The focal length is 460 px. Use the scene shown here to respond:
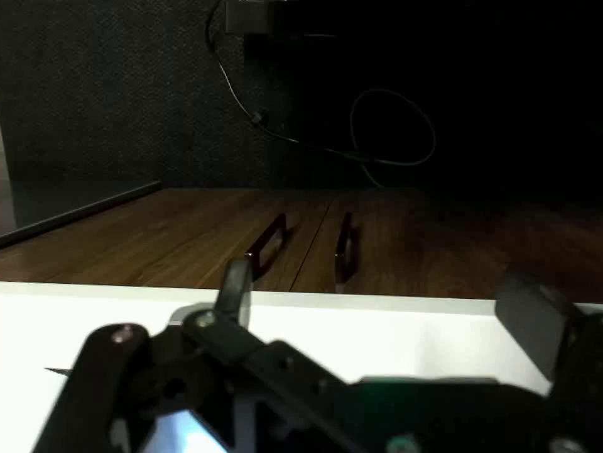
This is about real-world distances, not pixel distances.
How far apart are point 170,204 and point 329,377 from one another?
987 millimetres

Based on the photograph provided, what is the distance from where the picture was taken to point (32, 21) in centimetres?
123.6

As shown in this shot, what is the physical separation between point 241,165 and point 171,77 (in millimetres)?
296

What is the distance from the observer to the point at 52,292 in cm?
46.6

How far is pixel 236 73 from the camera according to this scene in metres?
1.190

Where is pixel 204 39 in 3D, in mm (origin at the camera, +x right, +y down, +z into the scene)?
(-250, -481, 1180)

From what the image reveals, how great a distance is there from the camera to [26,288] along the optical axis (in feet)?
1.568

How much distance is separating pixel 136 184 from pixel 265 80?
16.84 inches

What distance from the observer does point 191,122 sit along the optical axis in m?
1.240

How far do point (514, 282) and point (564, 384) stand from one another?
0.070 meters

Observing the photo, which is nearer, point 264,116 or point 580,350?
point 580,350

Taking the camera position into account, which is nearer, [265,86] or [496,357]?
[496,357]

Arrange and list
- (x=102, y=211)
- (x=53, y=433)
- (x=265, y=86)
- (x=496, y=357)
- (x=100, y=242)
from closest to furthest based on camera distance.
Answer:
1. (x=53, y=433)
2. (x=496, y=357)
3. (x=100, y=242)
4. (x=102, y=211)
5. (x=265, y=86)

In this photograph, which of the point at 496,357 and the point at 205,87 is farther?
the point at 205,87

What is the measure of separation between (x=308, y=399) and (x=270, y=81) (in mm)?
1174

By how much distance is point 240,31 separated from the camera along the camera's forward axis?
3.382 feet

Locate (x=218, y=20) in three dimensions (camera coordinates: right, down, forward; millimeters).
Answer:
(-211, -522, 1164)

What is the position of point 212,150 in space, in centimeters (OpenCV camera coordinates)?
(-24.3, -20.7, 125.0)

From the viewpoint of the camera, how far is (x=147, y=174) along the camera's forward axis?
4.246 ft

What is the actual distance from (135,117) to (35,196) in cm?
35.2

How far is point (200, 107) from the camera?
122.7 centimetres

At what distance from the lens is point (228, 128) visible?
1.227m

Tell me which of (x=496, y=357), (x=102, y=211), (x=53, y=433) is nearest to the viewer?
(x=53, y=433)
